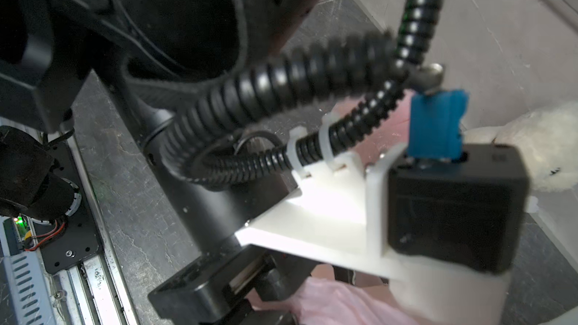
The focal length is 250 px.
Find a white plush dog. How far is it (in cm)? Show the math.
Pixel: (560, 136)
Edges: (530, 112), (553, 190)
Size in pixels = sqrt((553 - 530)**2 + (190 - 112)**2) = 81 px
Physical size ~ 10.5 cm
Distance = focal length * physical size / size in pixels = 250 * 10.5 / 81 = 32.4 cm
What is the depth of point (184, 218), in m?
0.12
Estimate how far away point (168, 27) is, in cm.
7.2
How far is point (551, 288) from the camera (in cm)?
45.5
